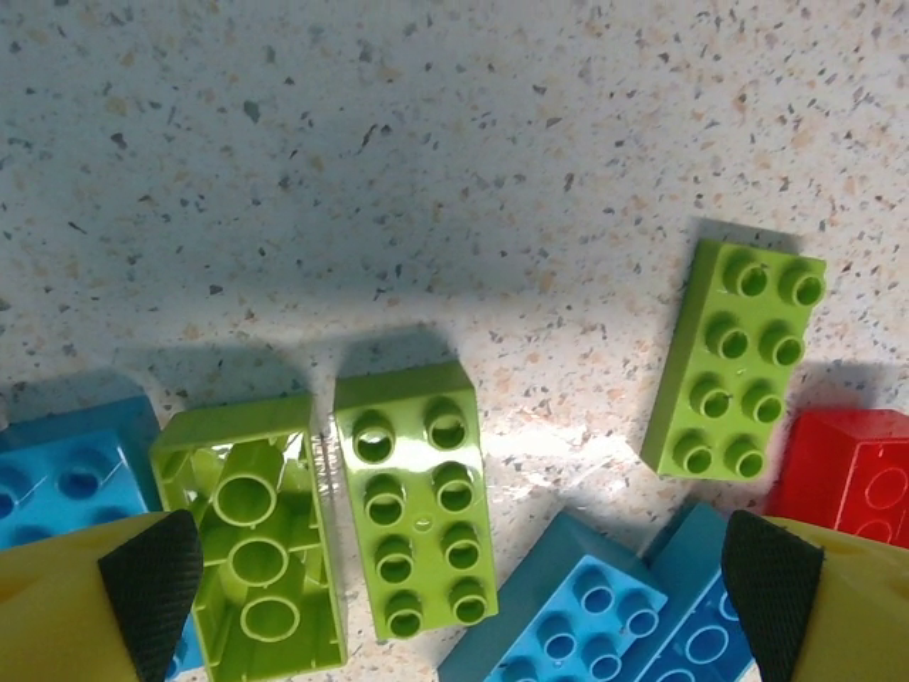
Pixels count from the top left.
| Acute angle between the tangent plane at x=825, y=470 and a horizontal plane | 89 degrees |
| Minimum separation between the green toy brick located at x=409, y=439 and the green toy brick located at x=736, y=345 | 48 millimetres |
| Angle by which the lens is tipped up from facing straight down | 19 degrees |
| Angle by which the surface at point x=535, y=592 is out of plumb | 1 degree |
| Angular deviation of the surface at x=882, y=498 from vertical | 87 degrees |
